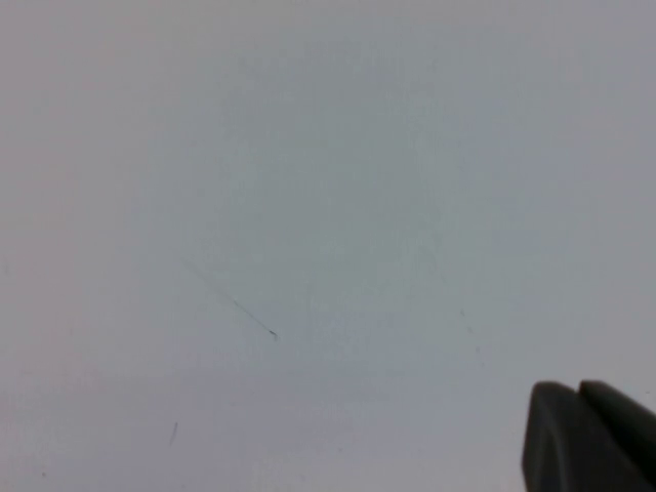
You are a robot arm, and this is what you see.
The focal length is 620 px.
the spot at x=107, y=254 z-depth:
0.378 m
depth at the spot at x=153, y=157:
0.377 m
camera-to-spot at x=509, y=30 distance:
0.367 m
